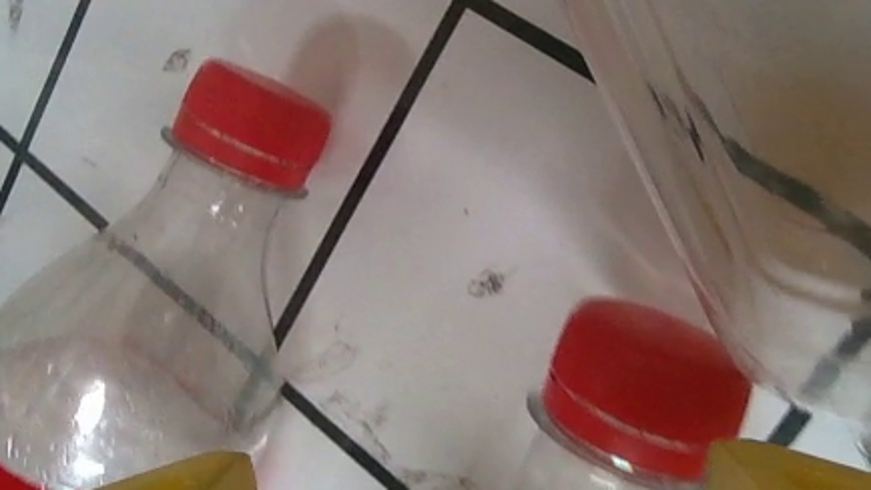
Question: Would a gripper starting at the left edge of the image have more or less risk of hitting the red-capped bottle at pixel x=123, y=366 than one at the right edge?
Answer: more

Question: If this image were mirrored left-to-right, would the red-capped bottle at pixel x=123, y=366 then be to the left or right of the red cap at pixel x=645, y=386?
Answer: right

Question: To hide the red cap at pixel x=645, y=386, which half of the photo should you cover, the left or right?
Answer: right

